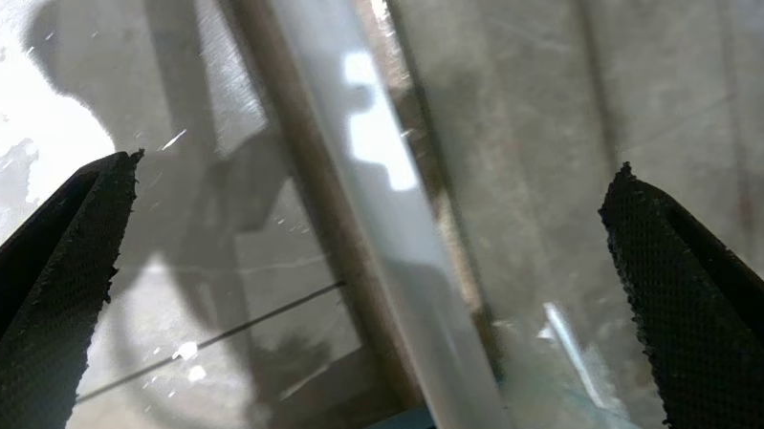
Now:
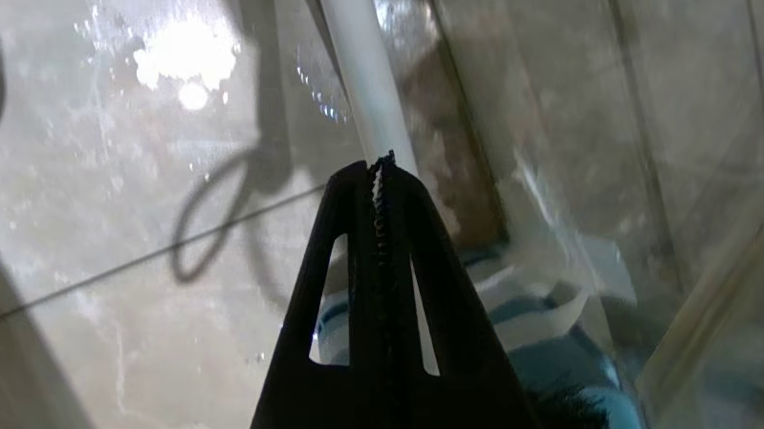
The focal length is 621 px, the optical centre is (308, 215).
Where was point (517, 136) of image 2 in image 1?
[514, 256]
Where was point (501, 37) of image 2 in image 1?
[498, 144]
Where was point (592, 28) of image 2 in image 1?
[578, 122]
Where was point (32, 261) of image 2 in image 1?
out of view
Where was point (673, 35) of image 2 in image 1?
[661, 130]
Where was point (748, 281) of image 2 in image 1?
hidden
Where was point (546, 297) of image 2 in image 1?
out of view
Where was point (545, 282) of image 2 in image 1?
out of view
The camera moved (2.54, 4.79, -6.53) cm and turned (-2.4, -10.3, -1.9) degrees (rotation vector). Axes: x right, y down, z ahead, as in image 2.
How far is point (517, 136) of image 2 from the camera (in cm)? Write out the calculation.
Same point in image 1: (514, 256)
Lens distortion: small
Corrected for the turn = (514, 256) rotated by (2.4, 10.3, 1.9) degrees = (645, 241)
Disparity in x = 645 - 517 = 128 px
Pixels from centre = 645 - 308 = 337 px
Depth = (focal length * move right - pixels from centre * move ahead) / disparity = (621 * 2.54 - 337 * (-6.53)) / 128 = (1577.34 - (-2200.61)) / 128 = 3777.95 / 128 = 29.5 cm
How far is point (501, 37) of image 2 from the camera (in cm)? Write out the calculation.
Same point in image 1: (498, 144)
Lens distortion: small
Corrected for the turn = (498, 144) rotated by (2.4, 10.3, 1.9) degrees = (633, 120)
Disparity in x = 633 - 501 = 132 px
Pixels from centre = 633 - 308 = 325 px
Depth = (focal length * move right - pixels from centre * move ahead) / disparity = (621 * 2.54 - 325 * (-6.53)) / 132 = (1577.34 - (-2122.25)) / 132 = 3699.59 / 132 = 28.0 cm
